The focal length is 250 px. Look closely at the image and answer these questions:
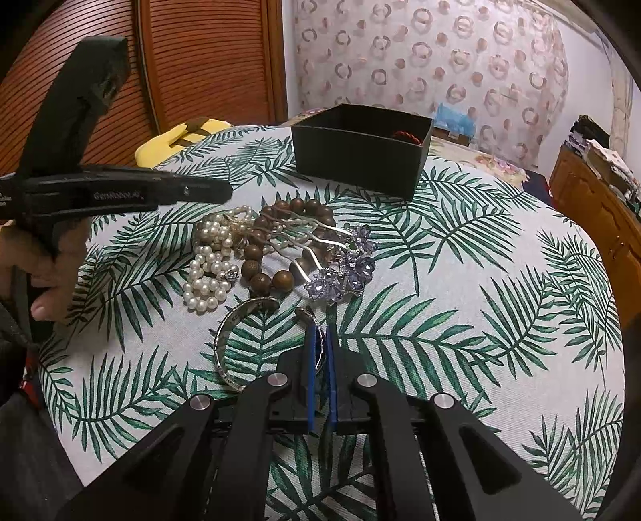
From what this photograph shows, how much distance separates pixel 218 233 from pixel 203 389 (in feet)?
0.346

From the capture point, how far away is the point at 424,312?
0.140 meters

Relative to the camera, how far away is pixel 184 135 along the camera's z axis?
583 mm

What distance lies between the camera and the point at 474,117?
137.1 centimetres

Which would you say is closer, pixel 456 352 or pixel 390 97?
pixel 456 352

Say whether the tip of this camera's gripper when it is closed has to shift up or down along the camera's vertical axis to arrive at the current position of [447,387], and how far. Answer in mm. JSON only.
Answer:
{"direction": "down", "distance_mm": 26}

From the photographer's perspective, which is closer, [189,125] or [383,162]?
[383,162]

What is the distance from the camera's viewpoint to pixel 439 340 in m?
0.127

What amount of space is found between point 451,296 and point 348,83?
2200 millimetres

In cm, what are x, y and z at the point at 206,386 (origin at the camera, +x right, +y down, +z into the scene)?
(-6.2, 6.4, 11.4)

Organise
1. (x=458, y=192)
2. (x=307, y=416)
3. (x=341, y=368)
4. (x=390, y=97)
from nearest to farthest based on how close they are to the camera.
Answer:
1. (x=307, y=416)
2. (x=341, y=368)
3. (x=458, y=192)
4. (x=390, y=97)

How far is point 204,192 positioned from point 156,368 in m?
0.121

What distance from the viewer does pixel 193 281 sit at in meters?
0.153

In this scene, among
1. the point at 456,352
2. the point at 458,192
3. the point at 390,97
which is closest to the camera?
the point at 456,352

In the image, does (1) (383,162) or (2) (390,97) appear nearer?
(1) (383,162)

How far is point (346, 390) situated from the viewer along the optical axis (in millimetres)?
77

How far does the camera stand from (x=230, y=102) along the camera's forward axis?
35.60 inches

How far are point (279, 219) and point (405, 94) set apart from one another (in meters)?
2.042

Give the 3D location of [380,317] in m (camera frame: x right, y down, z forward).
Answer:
(0.036, 0.027, 0.140)

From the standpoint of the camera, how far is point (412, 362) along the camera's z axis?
0.395 feet

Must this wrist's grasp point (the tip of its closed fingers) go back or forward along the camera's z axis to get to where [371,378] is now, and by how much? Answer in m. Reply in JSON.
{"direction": "back", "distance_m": 0.051}

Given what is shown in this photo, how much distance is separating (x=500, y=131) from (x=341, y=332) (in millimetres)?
2151

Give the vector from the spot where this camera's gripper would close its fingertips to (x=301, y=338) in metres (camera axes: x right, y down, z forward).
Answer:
(-0.011, 0.001, 0.005)

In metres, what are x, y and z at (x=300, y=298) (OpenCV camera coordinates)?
(-0.012, 0.017, 0.151)

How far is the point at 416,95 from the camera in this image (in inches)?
58.81

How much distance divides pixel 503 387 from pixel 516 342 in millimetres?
35

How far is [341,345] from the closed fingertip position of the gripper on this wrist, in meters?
0.012
